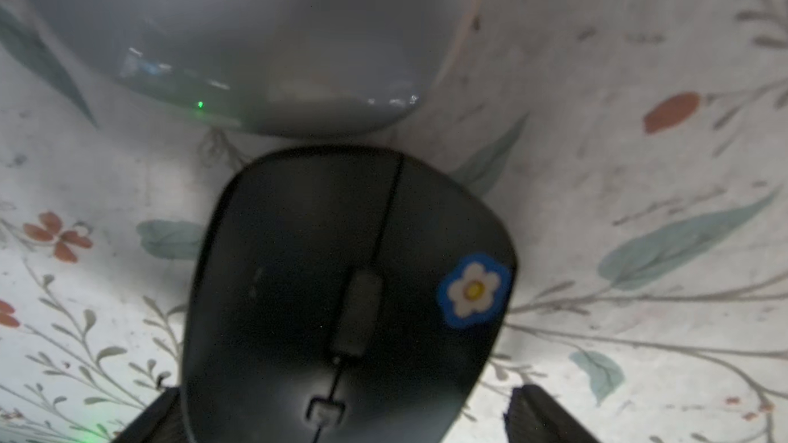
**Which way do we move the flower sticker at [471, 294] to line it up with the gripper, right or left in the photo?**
left

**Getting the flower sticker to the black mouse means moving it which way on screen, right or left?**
left

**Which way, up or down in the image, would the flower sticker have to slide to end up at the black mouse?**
down

